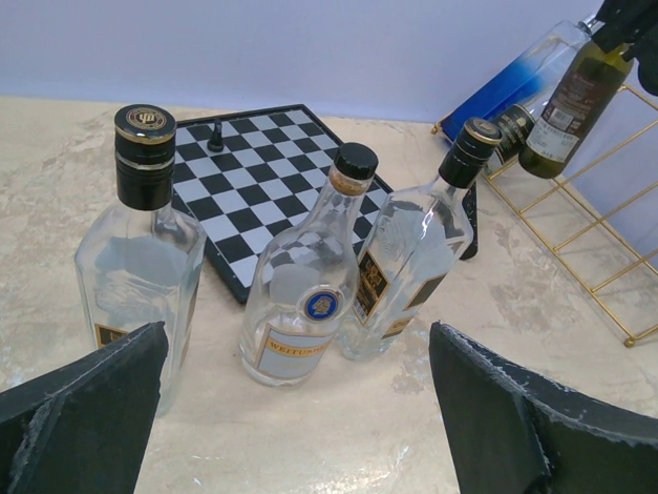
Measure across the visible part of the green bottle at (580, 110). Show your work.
Actual size ≈ 6.6 cm
Edges: (554, 94), (596, 121)
Size in pixels = sqrt((596 - 554)^2 + (121 - 94)^2) = 50 px
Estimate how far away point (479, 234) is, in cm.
71.5
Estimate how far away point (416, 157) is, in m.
0.818
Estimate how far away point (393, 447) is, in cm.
44.1
